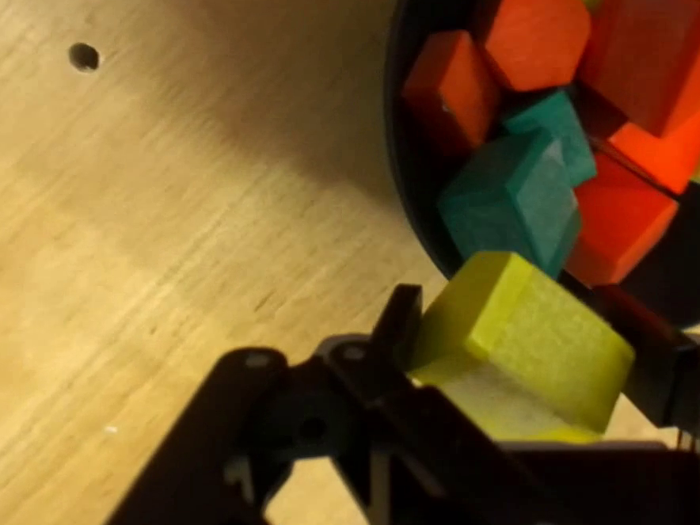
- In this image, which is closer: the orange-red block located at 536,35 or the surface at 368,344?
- The surface at 368,344.
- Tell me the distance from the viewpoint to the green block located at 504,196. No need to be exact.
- 166 mm.
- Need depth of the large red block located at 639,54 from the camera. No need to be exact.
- 173 mm.
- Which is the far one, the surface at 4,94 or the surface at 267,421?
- The surface at 4,94.
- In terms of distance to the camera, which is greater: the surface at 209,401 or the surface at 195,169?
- The surface at 195,169.
